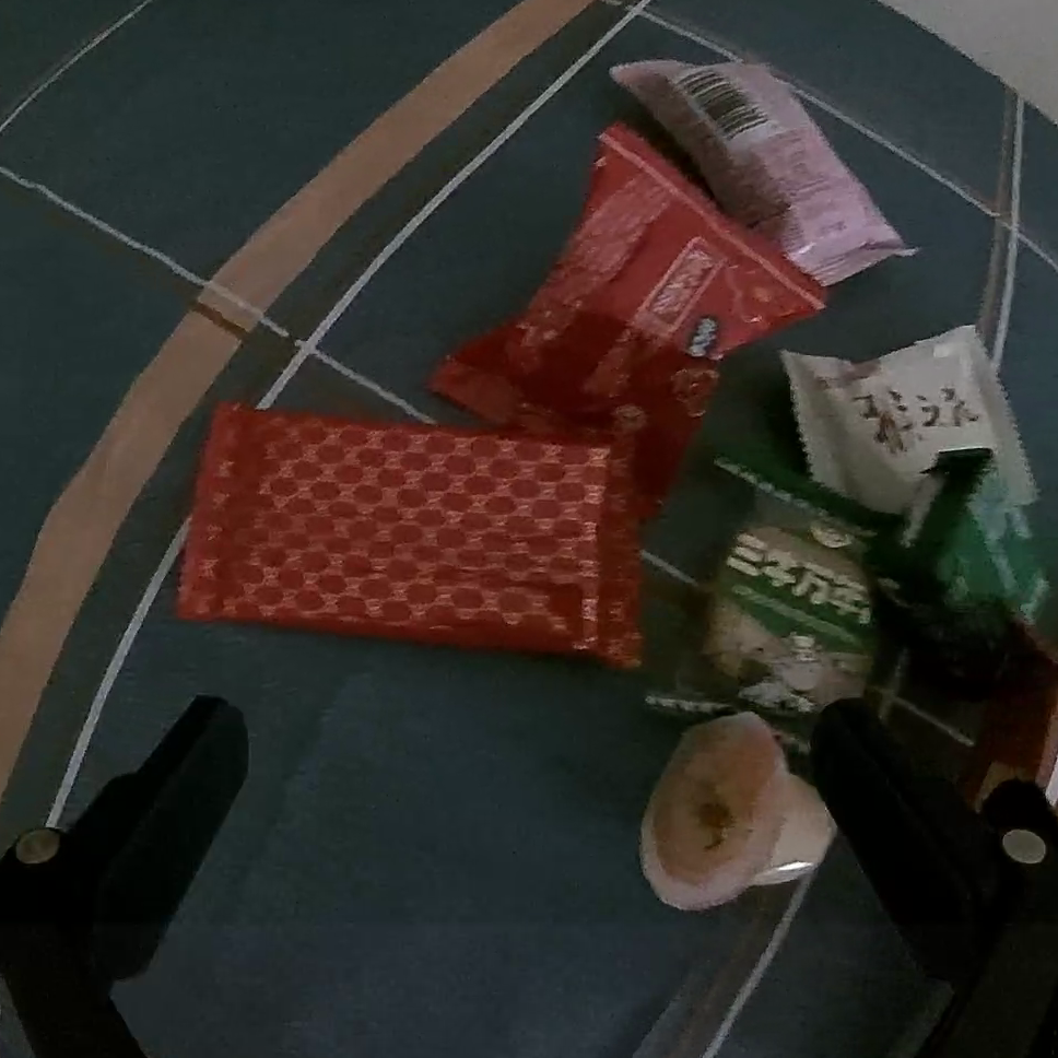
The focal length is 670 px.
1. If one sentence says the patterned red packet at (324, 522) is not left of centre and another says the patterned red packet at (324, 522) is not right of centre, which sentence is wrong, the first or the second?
the first
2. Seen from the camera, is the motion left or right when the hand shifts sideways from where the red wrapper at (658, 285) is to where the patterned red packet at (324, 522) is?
left
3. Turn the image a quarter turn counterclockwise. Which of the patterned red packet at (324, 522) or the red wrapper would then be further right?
the patterned red packet
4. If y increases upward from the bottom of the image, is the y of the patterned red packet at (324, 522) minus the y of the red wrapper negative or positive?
negative
